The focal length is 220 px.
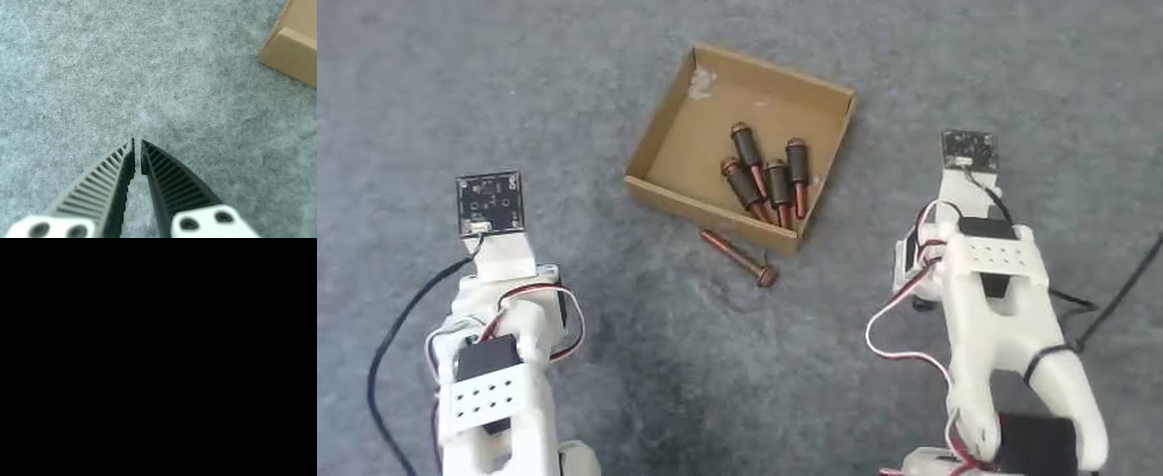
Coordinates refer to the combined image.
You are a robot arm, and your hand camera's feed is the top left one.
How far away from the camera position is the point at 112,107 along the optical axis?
0.576 ft

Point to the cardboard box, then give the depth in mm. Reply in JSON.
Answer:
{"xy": [292, 47], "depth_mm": 140}

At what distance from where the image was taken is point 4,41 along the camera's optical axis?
0.650 ft

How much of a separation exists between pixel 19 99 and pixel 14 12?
0.086 meters

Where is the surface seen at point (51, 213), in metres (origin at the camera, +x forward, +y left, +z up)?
(0.076, 0.036, -0.032)

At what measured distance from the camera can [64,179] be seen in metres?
0.166

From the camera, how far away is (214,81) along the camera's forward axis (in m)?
0.174

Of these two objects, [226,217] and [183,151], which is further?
[183,151]

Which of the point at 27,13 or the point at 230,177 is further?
the point at 27,13

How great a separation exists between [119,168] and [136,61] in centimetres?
10.8

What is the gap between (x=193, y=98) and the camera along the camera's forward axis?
0.563ft

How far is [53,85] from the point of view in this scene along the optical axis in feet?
0.604

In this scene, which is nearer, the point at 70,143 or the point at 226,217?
the point at 226,217

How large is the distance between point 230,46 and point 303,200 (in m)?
0.123

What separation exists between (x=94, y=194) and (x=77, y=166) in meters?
0.090

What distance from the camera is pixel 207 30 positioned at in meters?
0.184

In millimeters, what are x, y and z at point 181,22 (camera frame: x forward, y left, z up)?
(188, -19, 81)

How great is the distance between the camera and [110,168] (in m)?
0.101
